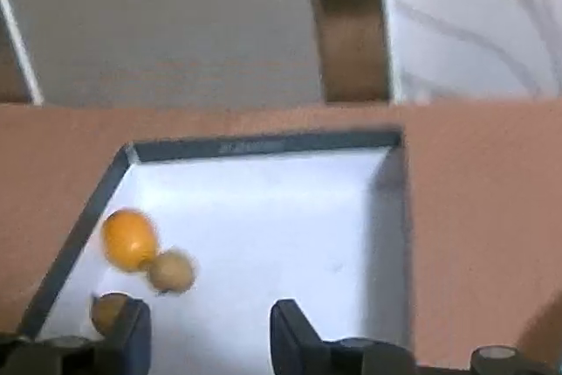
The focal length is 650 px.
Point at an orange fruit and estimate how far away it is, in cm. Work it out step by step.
Position in the image: (126, 236)
Edges: (106, 218), (150, 261)
Apparent size = sqrt((150 - 106)^2 + (261 - 218)^2) = 62 px
Physical size ≈ 3.4 cm
Depth = focal length * physical size / apparent size = 650 * 3.4 / 62 = 35.6 cm
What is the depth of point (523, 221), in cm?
33.0
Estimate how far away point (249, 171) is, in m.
0.391
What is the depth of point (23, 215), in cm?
43.5
